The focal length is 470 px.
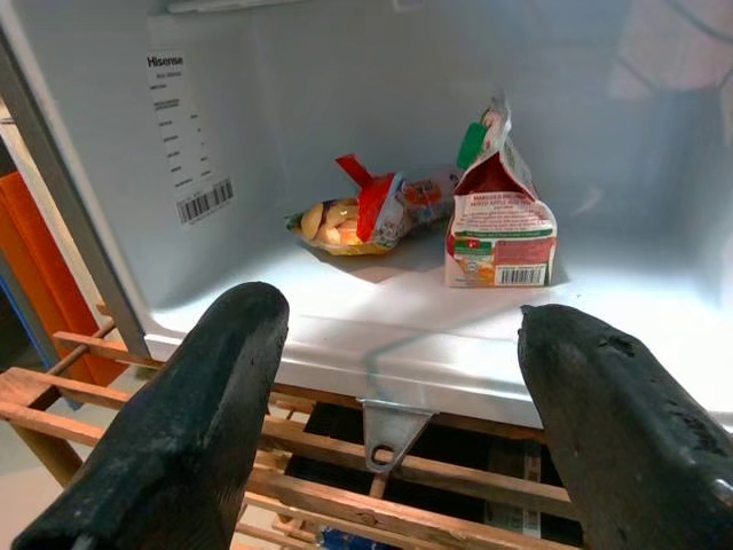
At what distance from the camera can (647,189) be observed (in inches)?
14.18

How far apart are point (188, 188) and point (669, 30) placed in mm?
340

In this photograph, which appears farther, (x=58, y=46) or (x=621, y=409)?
(x=58, y=46)

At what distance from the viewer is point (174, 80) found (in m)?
0.320

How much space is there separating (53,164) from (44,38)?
6.7 centimetres

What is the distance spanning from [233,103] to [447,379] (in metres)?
0.273

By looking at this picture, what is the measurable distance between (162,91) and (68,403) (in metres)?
0.233

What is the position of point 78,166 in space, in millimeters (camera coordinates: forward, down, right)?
(269, -60, -168)

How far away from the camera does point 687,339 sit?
9.96 inches

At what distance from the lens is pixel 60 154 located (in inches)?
10.54

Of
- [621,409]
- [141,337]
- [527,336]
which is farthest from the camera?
[141,337]

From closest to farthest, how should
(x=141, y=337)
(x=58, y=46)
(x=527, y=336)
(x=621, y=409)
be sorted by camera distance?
(x=621, y=409)
(x=527, y=336)
(x=58, y=46)
(x=141, y=337)

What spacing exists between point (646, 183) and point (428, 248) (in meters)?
0.174

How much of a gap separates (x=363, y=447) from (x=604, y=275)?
195 millimetres

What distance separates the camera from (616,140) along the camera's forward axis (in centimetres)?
35.1

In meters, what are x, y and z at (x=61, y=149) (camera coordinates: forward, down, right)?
(0.266, -0.069, -0.176)

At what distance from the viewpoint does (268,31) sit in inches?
14.81

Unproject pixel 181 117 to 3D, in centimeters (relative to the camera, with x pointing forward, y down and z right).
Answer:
(33.0, -10.9, -13.2)

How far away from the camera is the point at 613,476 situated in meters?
0.069

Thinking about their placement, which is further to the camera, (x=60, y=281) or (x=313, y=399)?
(x=60, y=281)

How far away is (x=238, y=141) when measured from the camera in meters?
0.386

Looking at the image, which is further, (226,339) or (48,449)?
(48,449)

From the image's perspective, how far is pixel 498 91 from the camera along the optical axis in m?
0.300
